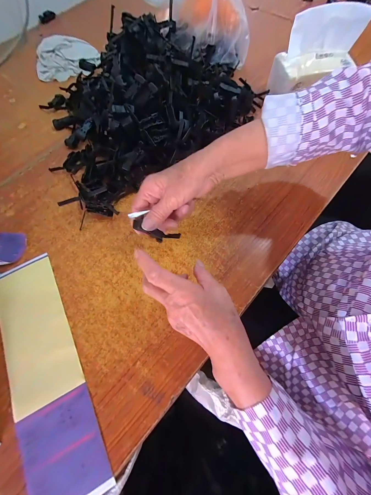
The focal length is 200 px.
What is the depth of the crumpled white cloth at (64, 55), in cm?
53.8
